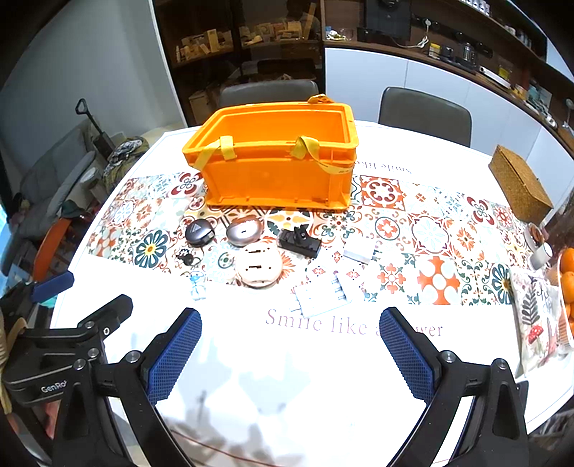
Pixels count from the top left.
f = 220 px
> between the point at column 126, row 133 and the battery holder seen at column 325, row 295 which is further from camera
It's the point at column 126, row 133.
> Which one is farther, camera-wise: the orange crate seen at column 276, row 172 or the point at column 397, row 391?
The orange crate seen at column 276, row 172 is deeper.
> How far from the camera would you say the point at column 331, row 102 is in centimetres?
Looks like 38.9 cm.
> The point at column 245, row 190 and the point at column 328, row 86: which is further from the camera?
The more distant is the point at column 328, row 86.
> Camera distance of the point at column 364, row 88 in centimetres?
Approximately 81.0 cm.
